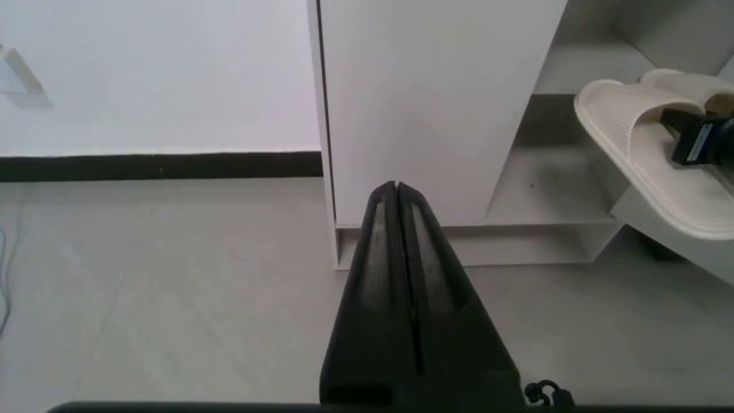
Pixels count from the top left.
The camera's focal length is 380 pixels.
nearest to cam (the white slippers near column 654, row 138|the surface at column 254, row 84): white slippers near column 654, row 138
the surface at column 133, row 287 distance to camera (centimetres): 59.8
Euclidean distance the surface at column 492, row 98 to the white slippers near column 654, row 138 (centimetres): 14.5
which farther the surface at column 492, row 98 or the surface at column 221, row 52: surface at column 221, row 52
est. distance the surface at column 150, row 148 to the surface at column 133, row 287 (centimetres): 24.7
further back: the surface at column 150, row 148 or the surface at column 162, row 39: surface at column 150, row 148
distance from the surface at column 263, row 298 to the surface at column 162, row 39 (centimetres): 41.6
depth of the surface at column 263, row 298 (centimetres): 59.3
